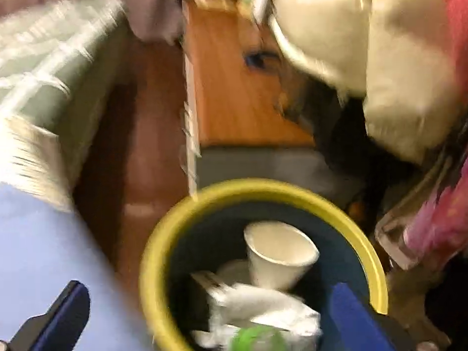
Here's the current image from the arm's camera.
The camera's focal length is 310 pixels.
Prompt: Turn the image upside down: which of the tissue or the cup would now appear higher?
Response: The tissue

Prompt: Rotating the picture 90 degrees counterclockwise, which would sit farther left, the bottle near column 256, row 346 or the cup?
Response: The cup

